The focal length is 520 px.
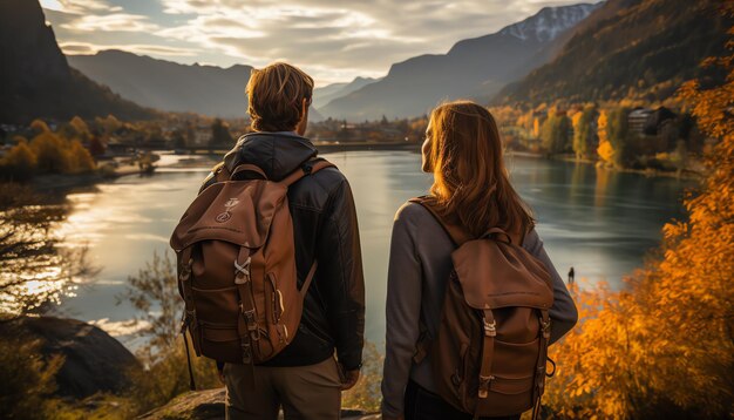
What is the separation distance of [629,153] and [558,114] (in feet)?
59.3

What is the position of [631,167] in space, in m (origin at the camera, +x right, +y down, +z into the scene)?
(24.44, -3.96, 48.22)

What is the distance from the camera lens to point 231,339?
1.41m

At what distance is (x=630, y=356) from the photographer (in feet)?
31.7

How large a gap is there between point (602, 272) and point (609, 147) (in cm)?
3428

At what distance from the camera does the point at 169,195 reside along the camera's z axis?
132 feet

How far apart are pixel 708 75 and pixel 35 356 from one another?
234 feet

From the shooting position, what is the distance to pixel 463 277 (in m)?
1.29

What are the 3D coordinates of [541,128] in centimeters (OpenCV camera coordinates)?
(2493, -1167, 7469)

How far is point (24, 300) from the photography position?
10523 mm

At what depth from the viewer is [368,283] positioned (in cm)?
2008

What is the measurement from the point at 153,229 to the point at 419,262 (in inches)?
1238

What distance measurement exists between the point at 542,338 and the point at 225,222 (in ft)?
2.83

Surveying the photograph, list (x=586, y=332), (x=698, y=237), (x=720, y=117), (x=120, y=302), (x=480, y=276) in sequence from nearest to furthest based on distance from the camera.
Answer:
(x=480, y=276)
(x=720, y=117)
(x=698, y=237)
(x=586, y=332)
(x=120, y=302)

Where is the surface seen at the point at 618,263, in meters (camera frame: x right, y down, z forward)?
(10.63, 2.25, 22.05)

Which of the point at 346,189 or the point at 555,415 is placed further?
the point at 555,415

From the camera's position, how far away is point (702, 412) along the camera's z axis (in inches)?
312

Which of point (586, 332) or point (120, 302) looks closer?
point (586, 332)

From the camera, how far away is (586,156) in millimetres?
58062

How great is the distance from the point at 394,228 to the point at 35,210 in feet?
46.8

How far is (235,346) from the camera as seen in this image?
55.7 inches

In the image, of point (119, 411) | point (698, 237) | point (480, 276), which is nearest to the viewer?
point (480, 276)

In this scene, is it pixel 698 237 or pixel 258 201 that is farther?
pixel 698 237
